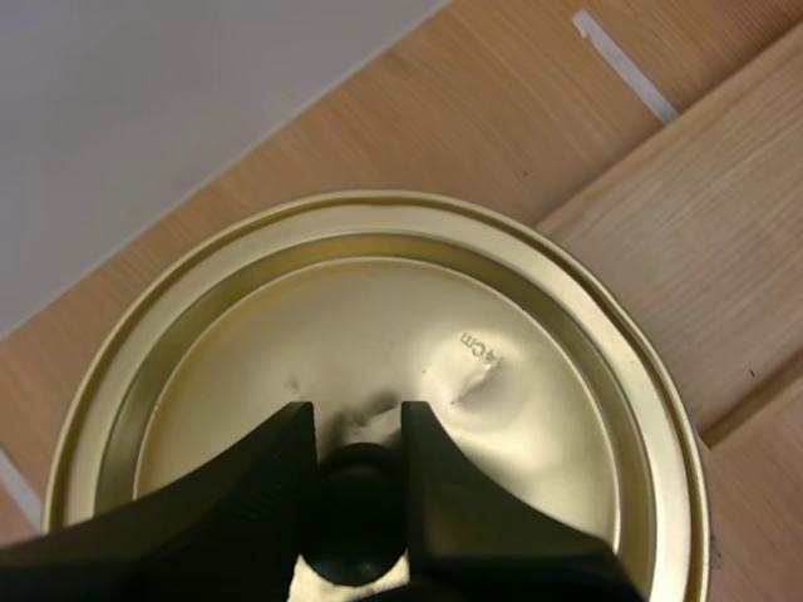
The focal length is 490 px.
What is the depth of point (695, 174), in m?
0.288
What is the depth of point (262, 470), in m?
0.089
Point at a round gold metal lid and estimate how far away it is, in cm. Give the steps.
Position in the image: (358, 304)
Opposite edges: (104, 344), (684, 414)
Size in the image = √((684 - 104)² + (414 - 344)²) = 584 px
Real size ≈ 15.6 cm
Distance = focal length · real size / size in the image = 490 · 15.6 / 584 = 13.1 cm
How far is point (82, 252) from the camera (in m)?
0.291
